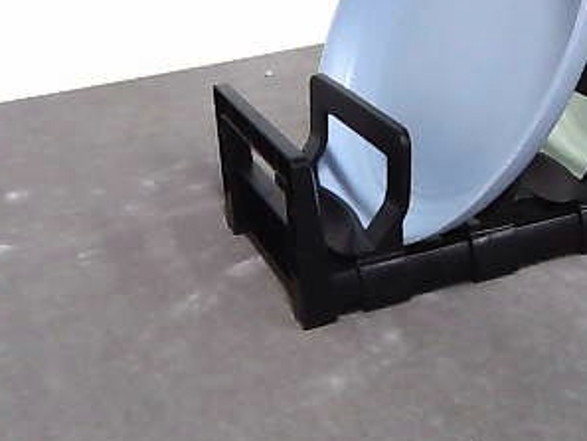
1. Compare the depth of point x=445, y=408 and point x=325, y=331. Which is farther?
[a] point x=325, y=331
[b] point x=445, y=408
[a] point x=325, y=331
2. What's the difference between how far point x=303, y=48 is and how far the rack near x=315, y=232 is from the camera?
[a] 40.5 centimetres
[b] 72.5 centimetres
[a] 40.5 centimetres
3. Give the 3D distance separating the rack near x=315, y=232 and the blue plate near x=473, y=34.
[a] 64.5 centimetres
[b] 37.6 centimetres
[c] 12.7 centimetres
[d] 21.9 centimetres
[c] 12.7 centimetres
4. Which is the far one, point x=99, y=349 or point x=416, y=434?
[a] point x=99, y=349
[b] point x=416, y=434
[a] point x=99, y=349
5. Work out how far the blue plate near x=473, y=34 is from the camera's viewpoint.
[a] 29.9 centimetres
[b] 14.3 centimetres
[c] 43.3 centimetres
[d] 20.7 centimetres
[c] 43.3 centimetres
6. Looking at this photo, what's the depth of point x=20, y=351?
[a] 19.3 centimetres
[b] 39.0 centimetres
[b] 39.0 centimetres
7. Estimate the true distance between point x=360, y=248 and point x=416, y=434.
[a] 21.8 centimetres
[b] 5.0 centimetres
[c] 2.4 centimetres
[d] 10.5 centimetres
[d] 10.5 centimetres
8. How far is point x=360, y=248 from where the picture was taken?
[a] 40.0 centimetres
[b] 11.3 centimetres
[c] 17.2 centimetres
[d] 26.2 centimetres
[a] 40.0 centimetres
